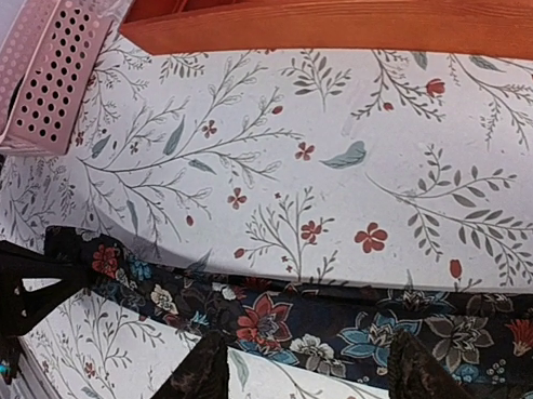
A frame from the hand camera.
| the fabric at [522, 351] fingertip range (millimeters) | 110 |
